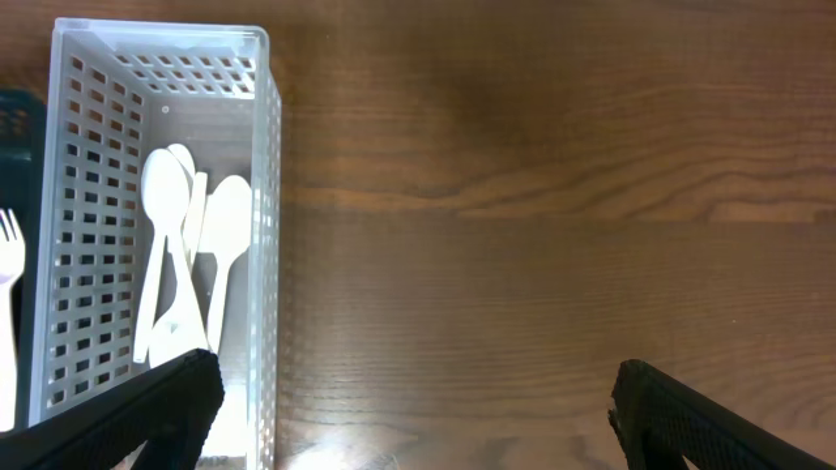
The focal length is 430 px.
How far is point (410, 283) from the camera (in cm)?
34.6
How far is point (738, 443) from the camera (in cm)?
6.1
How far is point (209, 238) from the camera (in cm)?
32.8
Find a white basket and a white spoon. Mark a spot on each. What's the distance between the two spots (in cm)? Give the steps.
White basket: at (158, 84), depth ≈ 31.6 cm
White spoon: at (225, 240), depth ≈ 32.9 cm
Difference in the image plane ≈ 12.7 cm
Depth difference = 32.9 - 31.6 = 1.3 cm
Distance = sqrt(difference in the image plane^2 + depth difference^2) = sqrt(12.7^2 + 1.3^2) = 12.8 cm
